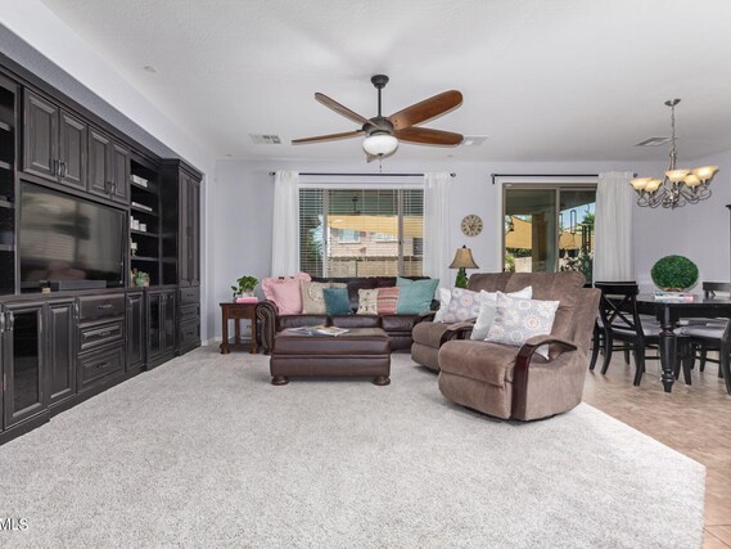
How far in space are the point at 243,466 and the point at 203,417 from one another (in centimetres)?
91

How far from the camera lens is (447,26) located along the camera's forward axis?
10.0ft

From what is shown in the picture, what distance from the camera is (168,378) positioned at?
403 centimetres

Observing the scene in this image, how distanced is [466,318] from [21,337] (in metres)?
3.53

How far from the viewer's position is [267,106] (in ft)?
14.7

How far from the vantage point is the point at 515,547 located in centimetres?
153

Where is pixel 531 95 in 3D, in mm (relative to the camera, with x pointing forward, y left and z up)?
(4343, -1622, 1756)

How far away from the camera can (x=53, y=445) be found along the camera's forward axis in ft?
7.88

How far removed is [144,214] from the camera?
494cm

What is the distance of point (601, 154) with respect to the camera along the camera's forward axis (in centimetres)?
650

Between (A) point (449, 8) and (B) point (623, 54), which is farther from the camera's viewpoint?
(B) point (623, 54)

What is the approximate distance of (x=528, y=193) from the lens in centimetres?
710

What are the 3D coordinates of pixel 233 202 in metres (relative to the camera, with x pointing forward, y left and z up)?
(6.63, 2.05, 1.11)

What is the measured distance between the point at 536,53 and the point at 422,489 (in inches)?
130

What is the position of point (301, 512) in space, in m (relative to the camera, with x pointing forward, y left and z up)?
(1.72, 0.26, -0.94)

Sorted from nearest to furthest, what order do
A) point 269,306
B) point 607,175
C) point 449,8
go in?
point 449,8, point 269,306, point 607,175

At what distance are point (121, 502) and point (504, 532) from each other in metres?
1.53

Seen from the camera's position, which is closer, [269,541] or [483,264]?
[269,541]

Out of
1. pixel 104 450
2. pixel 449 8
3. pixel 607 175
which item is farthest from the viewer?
pixel 607 175

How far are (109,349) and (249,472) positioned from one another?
2.30 meters

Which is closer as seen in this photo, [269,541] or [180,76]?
[269,541]

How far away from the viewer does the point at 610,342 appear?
4.30m

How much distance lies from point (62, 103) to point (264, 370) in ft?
9.27
